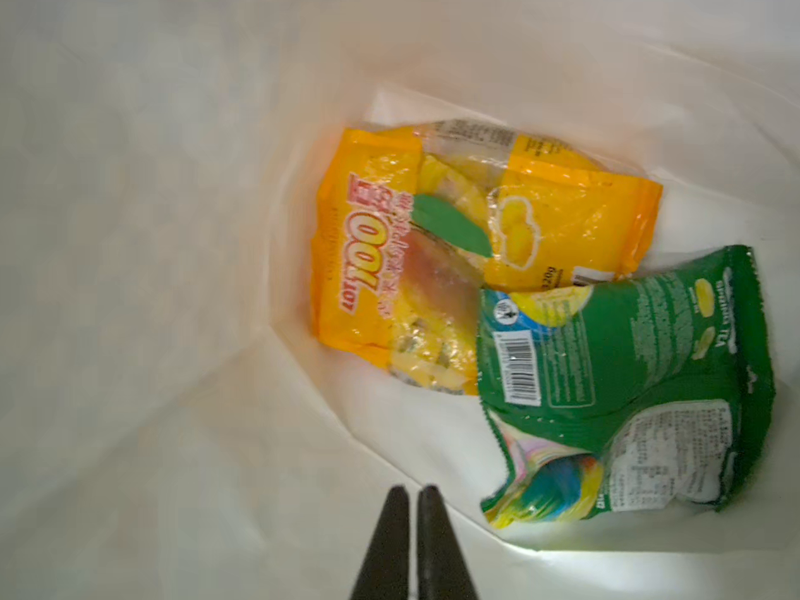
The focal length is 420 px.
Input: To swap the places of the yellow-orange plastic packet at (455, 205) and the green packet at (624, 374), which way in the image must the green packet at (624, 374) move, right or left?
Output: left
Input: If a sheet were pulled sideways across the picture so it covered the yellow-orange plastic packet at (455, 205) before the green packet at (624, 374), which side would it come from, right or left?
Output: left
